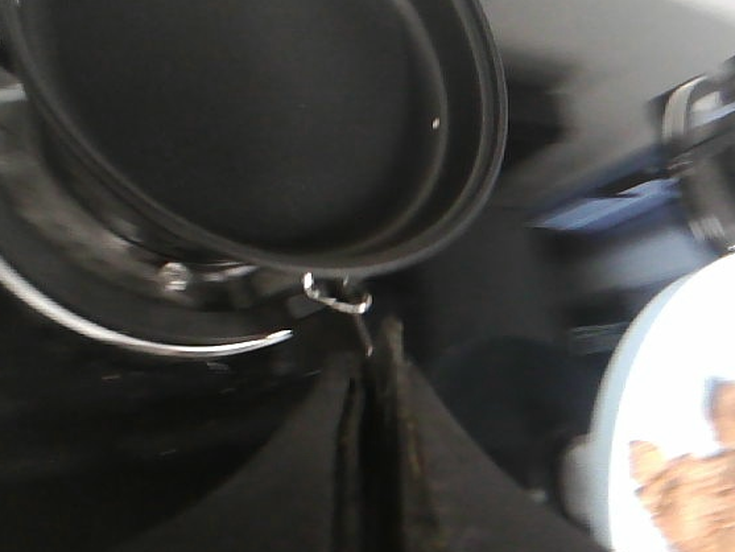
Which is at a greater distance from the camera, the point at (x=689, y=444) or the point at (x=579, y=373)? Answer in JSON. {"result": "point at (x=579, y=373)"}
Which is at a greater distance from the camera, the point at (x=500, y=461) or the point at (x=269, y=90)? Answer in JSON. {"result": "point at (x=500, y=461)"}
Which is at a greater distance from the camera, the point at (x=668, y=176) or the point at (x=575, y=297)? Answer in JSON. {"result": "point at (x=668, y=176)"}
